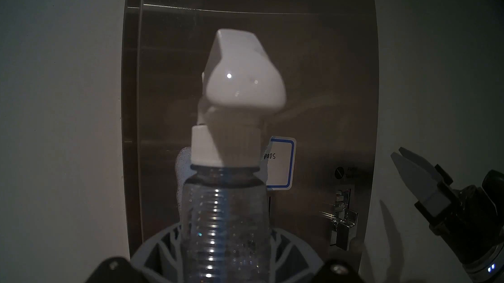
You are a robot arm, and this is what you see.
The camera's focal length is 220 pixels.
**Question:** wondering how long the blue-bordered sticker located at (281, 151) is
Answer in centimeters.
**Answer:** 5.9 cm

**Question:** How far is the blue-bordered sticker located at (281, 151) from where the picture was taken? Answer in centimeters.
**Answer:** 23.7 cm

